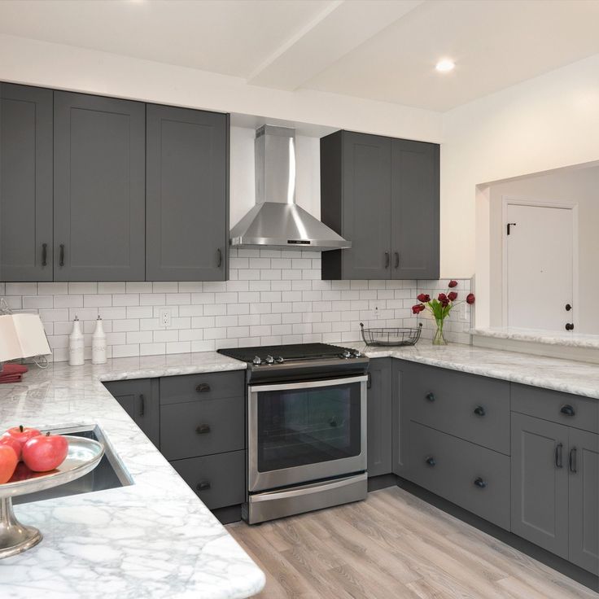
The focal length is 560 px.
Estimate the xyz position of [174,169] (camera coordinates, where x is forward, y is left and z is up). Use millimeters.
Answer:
(3271, 736, 765)

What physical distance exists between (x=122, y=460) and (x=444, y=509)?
243 cm

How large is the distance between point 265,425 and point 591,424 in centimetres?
166

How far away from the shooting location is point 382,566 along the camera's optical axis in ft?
8.80

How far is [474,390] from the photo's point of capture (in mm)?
3061

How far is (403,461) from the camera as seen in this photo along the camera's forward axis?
3.62 metres

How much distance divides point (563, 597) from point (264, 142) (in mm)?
2962

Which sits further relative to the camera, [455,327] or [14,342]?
[455,327]

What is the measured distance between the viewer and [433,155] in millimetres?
4164

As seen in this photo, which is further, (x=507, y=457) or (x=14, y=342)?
(x=507, y=457)

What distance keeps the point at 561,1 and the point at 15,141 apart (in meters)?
2.69

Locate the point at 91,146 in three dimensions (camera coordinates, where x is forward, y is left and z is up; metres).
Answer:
(3.05, 1.14, 0.84)

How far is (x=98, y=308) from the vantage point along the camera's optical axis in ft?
11.0

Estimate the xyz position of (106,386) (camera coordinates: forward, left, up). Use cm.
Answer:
(285, 99, -45)

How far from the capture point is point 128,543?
1.03 metres

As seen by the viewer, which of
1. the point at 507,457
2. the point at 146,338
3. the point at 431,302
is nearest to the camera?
the point at 507,457

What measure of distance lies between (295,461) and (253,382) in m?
0.56

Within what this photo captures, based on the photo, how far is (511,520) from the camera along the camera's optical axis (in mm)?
2822

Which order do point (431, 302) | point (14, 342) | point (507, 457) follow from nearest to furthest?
point (14, 342) < point (507, 457) < point (431, 302)

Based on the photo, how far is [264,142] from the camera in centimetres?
364

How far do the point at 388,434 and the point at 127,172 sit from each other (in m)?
2.31

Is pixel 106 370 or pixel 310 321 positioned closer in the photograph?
pixel 106 370

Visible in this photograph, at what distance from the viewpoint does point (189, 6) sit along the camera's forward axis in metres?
2.50
